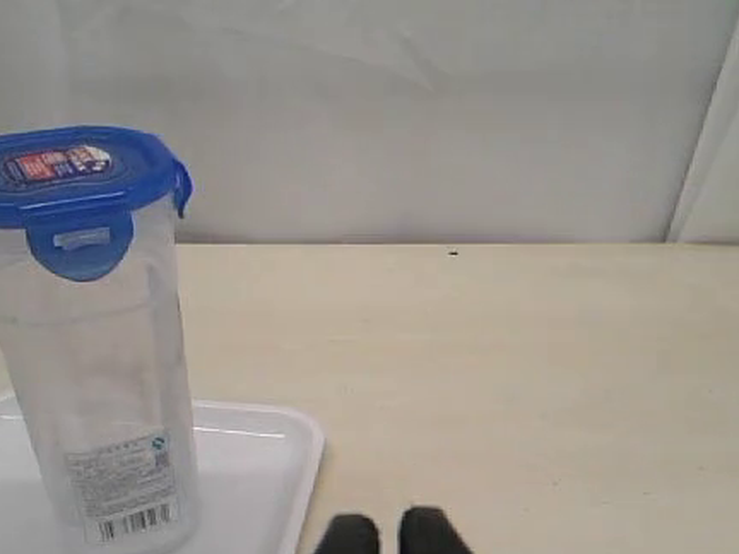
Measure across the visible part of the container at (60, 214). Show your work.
Physical span ~ 18.5 cm
Edge pixels: (31, 132), (195, 525)
Span in pixels = sqrt((195 - 31)**2 + (525 - 132)**2) = 426 px
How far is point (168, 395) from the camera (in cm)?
34.9
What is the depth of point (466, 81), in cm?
65.2
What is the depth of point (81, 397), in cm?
32.7
